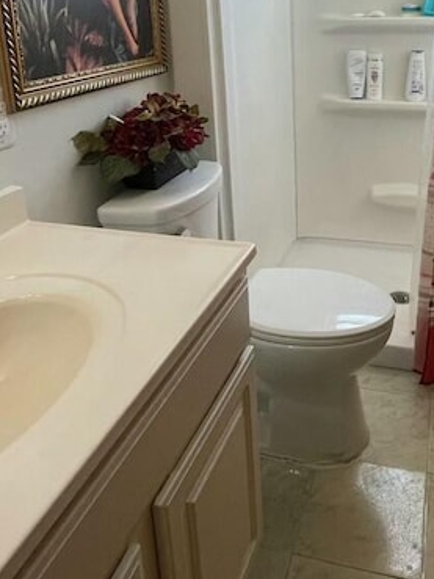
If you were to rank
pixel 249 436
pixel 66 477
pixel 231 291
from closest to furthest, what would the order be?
pixel 66 477 < pixel 231 291 < pixel 249 436

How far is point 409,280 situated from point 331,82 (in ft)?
3.22

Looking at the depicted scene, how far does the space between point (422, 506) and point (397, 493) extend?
7 centimetres

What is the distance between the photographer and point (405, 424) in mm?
1870

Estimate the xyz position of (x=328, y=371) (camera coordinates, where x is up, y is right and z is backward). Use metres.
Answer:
(-0.20, 0.31, -1.57)

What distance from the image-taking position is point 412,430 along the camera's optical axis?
1.84 metres

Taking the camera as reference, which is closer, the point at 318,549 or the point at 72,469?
the point at 72,469

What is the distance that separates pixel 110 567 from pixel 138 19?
1.23 metres

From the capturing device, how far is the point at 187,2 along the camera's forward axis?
1.51 meters

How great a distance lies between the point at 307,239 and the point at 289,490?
136 centimetres

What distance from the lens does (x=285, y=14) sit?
7.27ft

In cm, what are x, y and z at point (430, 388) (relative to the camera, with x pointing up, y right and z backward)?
(-33, 76, -199)

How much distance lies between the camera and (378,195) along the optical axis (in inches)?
98.7

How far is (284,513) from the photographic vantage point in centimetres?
167

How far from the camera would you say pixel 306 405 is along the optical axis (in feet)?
5.67

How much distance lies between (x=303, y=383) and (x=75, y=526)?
39.1 inches

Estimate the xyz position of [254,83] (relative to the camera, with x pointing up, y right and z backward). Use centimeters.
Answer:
(79, 14, -198)

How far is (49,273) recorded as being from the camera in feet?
3.47

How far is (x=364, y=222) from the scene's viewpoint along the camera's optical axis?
8.67 feet

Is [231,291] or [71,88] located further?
[71,88]

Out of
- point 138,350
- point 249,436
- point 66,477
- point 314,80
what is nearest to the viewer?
point 66,477

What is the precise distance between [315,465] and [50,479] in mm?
1247
